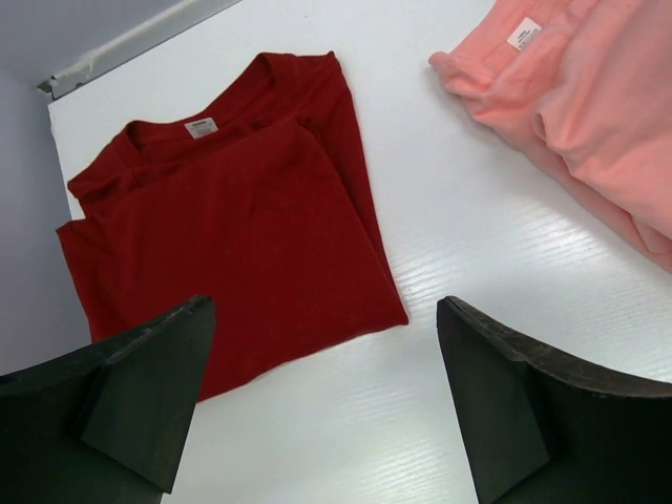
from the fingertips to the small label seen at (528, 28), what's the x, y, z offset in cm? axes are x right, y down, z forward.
(15.8, -20.1, 17.7)
